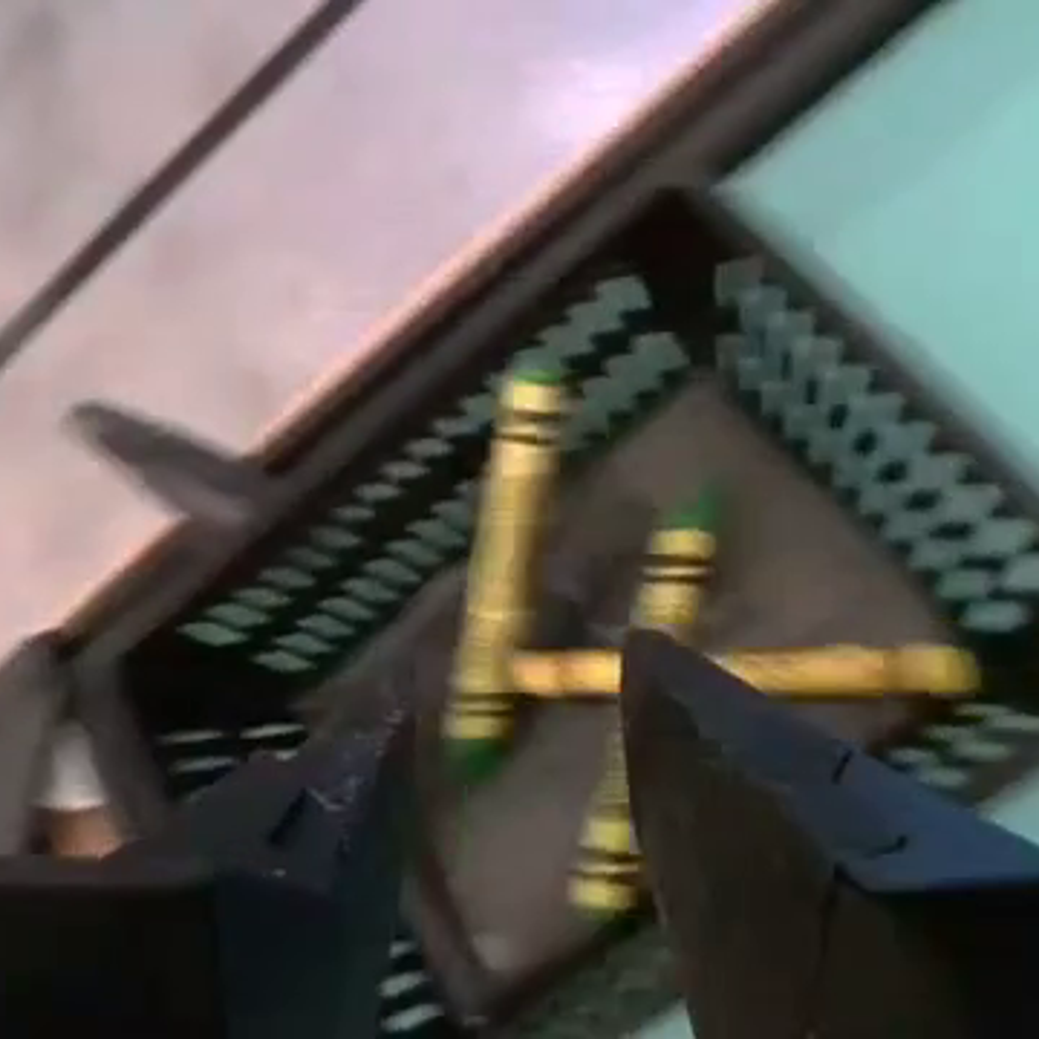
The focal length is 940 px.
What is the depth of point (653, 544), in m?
0.202
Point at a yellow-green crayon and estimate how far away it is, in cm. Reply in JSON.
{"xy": [520, 471], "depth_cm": 18.8}
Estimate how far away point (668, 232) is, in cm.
17.0
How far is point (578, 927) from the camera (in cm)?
19.1
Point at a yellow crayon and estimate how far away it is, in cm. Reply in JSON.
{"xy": [829, 673], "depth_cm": 17.3}
